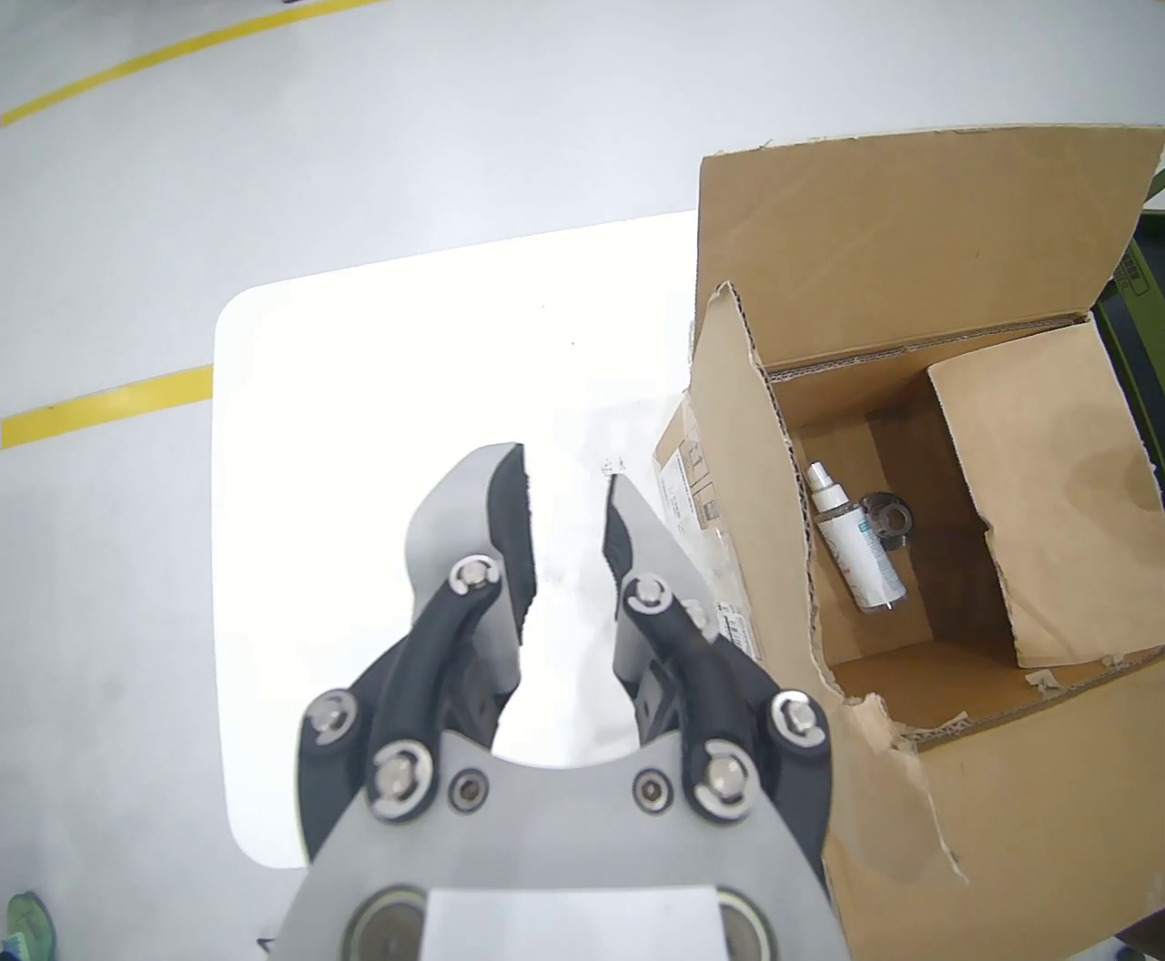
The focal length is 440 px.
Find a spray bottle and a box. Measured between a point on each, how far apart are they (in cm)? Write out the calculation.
Spray bottle: at (856, 541), depth ≈ 37.2 cm
Box: at (910, 227), depth ≈ 22.1 cm
Difference across the image ≈ 20.0 cm
Depth difference = 37.2 − 22.1 = 15.1 cm
Total distance = √(difference across the image² + depth difference²) = √(20.0² + 15.1²) = 25.1 cm
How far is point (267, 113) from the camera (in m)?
1.320
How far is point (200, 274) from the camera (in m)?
1.201
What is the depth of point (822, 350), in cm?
26.8
